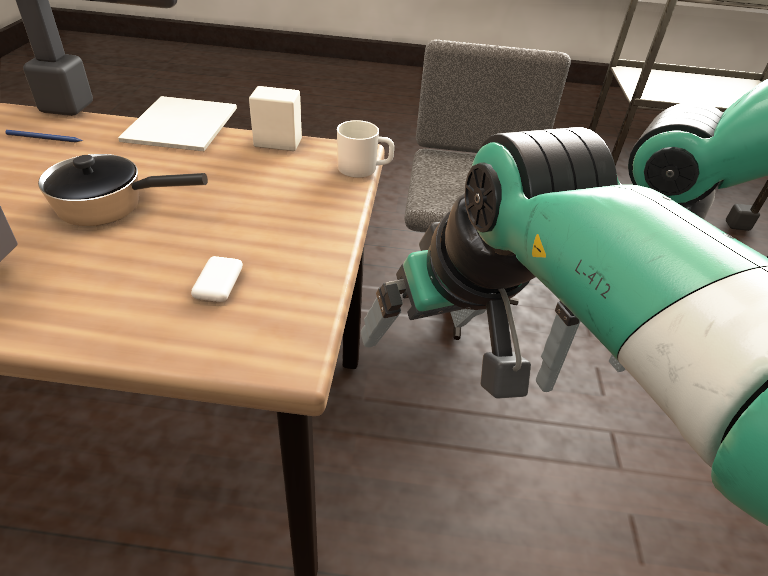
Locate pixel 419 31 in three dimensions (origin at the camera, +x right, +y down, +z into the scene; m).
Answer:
(0.240, -1.732, 3.777)

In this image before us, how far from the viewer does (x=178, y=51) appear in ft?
12.50

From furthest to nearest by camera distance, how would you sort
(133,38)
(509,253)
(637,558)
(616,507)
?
(133,38)
(616,507)
(637,558)
(509,253)

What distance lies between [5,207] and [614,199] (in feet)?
3.85

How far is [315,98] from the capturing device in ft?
11.05

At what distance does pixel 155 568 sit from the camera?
4.306ft

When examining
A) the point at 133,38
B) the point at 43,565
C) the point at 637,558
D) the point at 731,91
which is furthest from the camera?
the point at 133,38

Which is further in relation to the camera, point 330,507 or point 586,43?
point 586,43

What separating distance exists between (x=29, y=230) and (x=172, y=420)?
77.5 centimetres

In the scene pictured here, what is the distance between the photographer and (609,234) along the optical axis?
217 mm

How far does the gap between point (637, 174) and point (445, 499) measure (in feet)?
4.12

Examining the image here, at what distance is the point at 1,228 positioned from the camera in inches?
33.64

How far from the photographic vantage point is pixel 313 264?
994 millimetres

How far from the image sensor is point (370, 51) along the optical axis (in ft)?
12.60

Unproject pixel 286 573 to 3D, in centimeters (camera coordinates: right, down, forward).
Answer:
(-23.1, 67.5, 132.2)

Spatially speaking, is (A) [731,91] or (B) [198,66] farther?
(B) [198,66]

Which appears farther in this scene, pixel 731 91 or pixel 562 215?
pixel 731 91

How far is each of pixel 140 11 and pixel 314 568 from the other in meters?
3.99

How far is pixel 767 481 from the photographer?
0.493 feet

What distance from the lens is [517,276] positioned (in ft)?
1.04

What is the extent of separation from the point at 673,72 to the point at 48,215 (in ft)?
8.60

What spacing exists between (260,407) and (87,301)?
13.48 inches

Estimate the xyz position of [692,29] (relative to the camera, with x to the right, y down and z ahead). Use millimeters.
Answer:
(1977, -1656, 3583)
